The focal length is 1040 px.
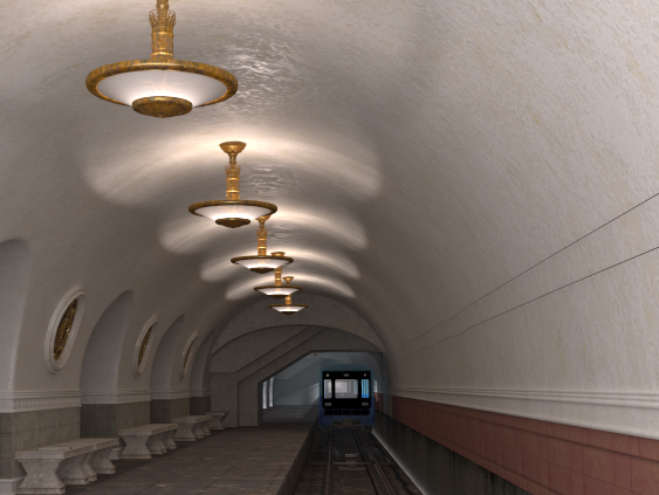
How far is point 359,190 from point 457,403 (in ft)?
12.6

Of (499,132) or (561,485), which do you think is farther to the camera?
(561,485)

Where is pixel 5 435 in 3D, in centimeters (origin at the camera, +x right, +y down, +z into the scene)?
(-385, 224, 1203)

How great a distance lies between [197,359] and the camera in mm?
29936

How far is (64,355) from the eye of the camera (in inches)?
556

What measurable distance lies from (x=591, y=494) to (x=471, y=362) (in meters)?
5.92

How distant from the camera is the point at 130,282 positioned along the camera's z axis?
16496mm

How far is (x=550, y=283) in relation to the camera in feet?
25.8

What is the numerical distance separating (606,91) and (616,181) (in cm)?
65

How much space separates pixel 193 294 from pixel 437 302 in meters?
8.55

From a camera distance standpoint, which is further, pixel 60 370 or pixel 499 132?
pixel 60 370

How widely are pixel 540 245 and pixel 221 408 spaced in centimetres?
2526

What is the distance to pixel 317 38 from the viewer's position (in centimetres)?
781

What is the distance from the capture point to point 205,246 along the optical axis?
1829cm

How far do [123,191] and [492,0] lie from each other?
7582 millimetres

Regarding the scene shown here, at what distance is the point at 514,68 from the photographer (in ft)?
19.9

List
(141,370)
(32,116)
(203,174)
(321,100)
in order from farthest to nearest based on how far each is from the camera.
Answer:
(141,370) → (203,174) → (321,100) → (32,116)

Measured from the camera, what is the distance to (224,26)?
26.1 feet

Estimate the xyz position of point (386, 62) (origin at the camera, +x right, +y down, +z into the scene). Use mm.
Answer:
(410, -1335, 7646)

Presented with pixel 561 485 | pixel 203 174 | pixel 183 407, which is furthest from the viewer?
pixel 183 407

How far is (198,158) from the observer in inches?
483

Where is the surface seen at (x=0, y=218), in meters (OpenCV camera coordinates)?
(-3.22, -0.29, 10.03)

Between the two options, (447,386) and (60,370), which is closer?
(60,370)
